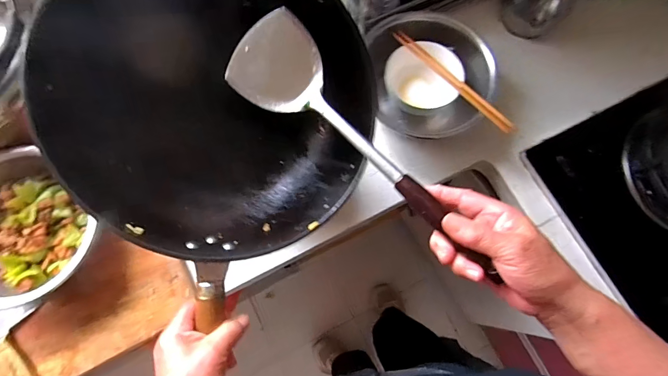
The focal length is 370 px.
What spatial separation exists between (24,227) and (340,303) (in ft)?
3.395

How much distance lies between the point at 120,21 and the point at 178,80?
7.7 centimetres

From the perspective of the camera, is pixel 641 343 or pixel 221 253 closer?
pixel 641 343

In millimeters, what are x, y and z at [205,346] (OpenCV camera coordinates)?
(-118, 146, 334)

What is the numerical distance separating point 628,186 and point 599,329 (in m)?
0.472

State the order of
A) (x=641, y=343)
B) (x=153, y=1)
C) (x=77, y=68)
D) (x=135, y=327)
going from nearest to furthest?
(x=641, y=343), (x=77, y=68), (x=153, y=1), (x=135, y=327)

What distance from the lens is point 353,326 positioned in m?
1.341

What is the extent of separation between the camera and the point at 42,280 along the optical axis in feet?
1.697

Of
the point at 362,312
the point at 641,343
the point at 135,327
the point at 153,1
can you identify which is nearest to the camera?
the point at 641,343

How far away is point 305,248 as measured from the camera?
0.610 meters

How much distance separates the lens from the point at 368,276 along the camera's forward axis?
1356mm

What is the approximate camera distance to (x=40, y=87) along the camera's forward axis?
12.40 inches

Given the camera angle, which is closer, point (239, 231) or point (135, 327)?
point (239, 231)

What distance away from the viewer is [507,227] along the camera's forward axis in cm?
30.2

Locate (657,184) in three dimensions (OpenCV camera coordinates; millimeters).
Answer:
(527, -5, 602)

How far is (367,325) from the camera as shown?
1.329m

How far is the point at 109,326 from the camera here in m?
0.547

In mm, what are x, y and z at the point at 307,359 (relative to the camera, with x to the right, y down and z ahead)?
(-96, 619, 1316)

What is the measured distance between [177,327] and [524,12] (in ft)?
2.468

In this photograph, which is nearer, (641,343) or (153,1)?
(641,343)

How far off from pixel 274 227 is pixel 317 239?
199 mm

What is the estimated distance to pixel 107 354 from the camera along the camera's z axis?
52.5 cm

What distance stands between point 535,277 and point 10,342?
691 millimetres
